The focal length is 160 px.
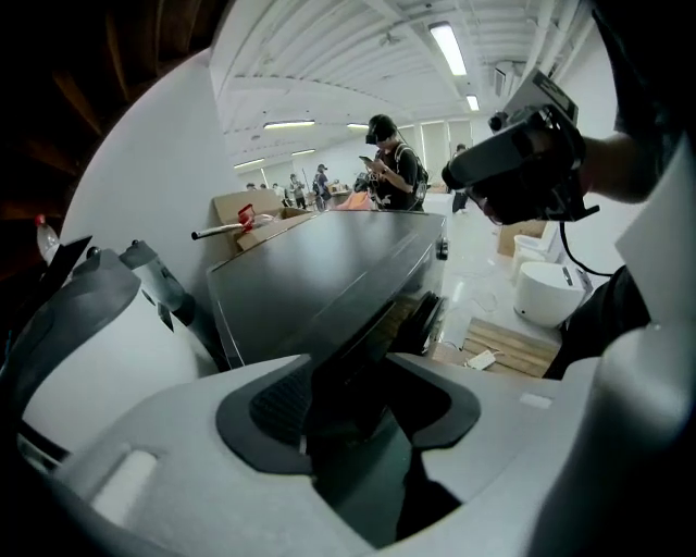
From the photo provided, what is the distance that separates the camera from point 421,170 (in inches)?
47.19

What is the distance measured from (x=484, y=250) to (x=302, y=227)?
2.80m

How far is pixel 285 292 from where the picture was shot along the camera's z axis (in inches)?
11.14

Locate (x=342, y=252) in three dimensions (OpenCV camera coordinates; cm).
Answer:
(-1.0, -5.0, 36.0)

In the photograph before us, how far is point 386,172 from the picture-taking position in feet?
3.69

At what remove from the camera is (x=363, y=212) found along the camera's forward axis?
0.61 metres

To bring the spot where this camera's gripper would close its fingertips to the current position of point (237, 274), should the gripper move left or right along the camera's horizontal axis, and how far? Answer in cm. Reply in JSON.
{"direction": "left", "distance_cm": 29.6}

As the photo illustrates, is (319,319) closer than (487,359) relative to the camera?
Yes

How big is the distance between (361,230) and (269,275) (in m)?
0.27

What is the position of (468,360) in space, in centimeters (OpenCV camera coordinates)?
(81.9, 57.3, 88.7)

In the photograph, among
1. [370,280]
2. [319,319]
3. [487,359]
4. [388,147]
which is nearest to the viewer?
[319,319]

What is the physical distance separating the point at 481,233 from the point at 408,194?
8.020 feet

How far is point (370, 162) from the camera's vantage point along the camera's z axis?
109.7 centimetres

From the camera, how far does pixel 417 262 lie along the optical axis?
0.27 metres

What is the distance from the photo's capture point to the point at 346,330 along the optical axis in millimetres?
192

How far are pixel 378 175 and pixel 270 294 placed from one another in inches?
52.25

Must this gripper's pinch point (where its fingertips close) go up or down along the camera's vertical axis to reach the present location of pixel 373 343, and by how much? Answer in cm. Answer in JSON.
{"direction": "down", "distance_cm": 3.4}

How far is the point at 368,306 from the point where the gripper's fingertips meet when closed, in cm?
11.0

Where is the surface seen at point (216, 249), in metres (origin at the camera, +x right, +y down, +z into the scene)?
(-1.086, -0.219, 1.165)

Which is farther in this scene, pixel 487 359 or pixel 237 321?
pixel 487 359

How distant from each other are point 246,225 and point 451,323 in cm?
174.1

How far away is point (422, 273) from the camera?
295mm

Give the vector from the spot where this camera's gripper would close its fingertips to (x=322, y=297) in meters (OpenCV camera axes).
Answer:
(-0.045, -0.020, 0.142)

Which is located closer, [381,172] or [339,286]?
[339,286]

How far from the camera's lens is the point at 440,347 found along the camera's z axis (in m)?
1.01

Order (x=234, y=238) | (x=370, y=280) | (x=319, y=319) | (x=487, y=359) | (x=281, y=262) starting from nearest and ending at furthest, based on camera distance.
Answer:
1. (x=319, y=319)
2. (x=370, y=280)
3. (x=281, y=262)
4. (x=234, y=238)
5. (x=487, y=359)

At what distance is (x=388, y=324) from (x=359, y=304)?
0.05 meters
